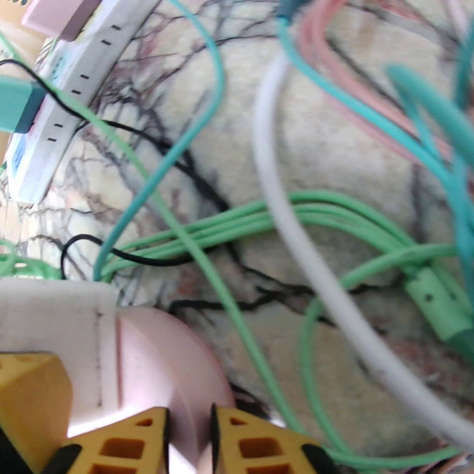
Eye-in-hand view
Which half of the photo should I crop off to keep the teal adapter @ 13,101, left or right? right
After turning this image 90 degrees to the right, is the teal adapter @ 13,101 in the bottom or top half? top
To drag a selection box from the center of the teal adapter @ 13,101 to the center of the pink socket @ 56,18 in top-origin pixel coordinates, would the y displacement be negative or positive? negative
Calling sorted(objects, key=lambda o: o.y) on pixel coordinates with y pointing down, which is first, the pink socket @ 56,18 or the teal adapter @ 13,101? the pink socket
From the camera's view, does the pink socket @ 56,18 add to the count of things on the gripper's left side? yes
